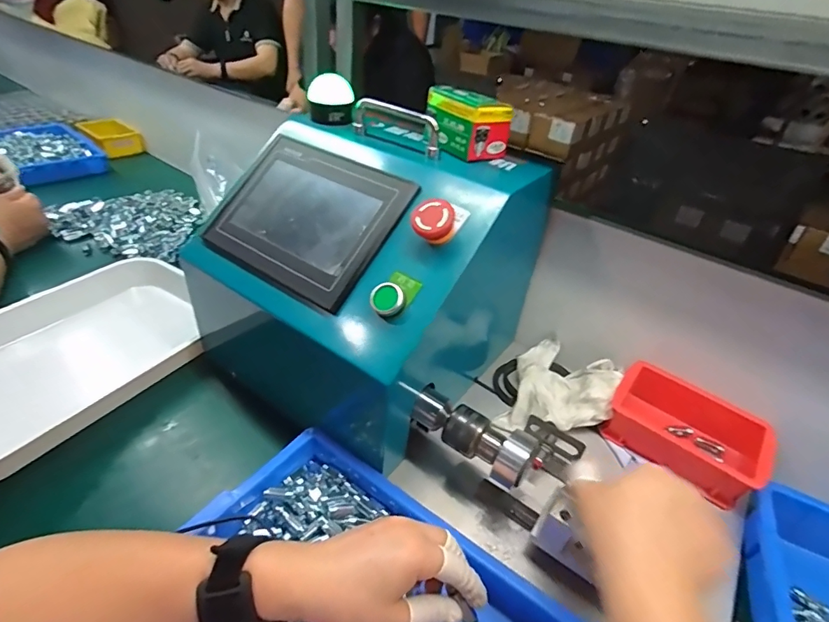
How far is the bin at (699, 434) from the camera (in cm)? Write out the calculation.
Endpoints: (612, 398), (771, 478)
Actual size ≈ 19.5 cm
Size in the image = √((771 − 612)² + (478 − 398)²) = 178 px
Focal length ≈ 450 px
Distance from the camera = focal length × actual size / size in the image = 450 × 19.5 / 178 = 49.3 cm
